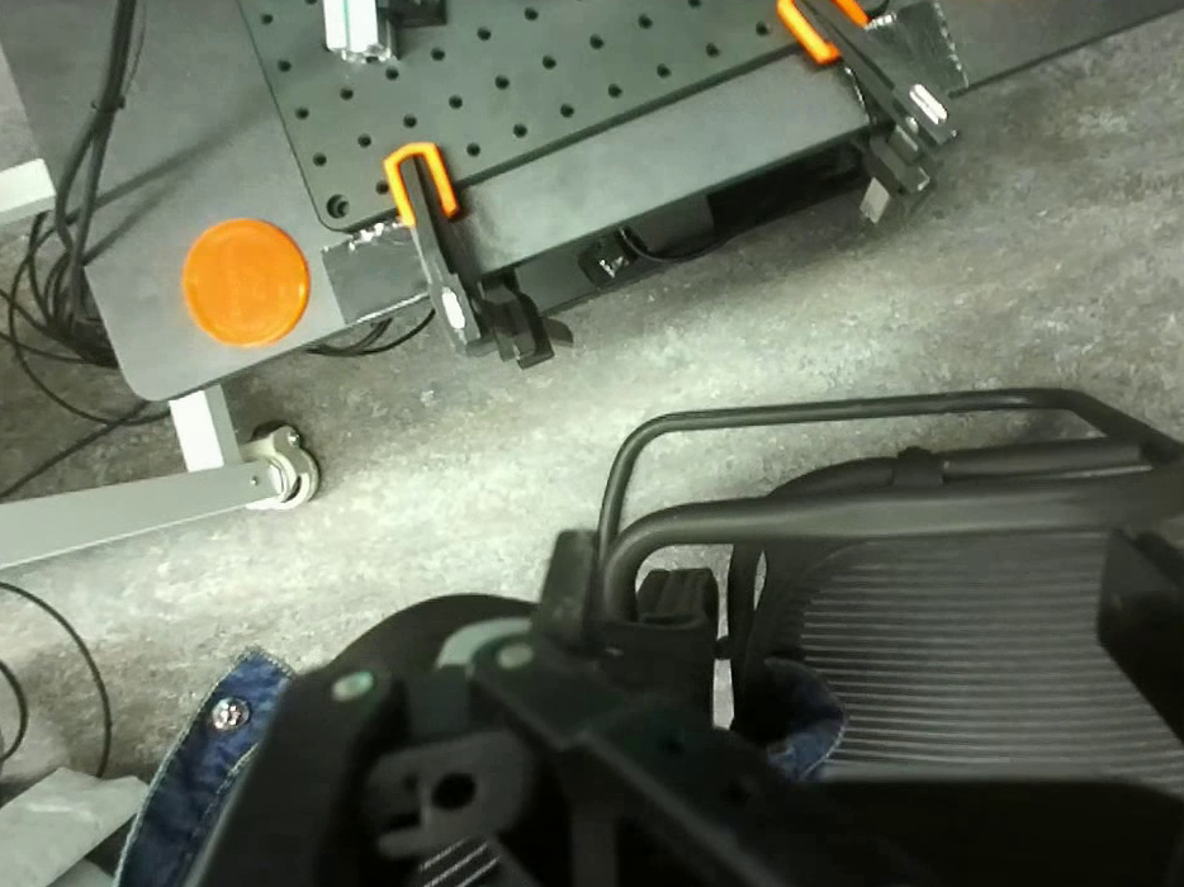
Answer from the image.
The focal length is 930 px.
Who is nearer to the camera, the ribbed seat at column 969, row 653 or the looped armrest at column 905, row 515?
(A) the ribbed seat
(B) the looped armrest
B
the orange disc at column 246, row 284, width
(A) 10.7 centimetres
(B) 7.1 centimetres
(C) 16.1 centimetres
B
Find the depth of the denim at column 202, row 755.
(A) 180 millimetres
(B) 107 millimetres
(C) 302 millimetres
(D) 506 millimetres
D
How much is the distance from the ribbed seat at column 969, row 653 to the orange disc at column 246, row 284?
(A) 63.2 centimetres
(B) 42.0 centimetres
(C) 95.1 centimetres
A
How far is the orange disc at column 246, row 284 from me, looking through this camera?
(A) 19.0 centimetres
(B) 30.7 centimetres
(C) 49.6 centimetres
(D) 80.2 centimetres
C
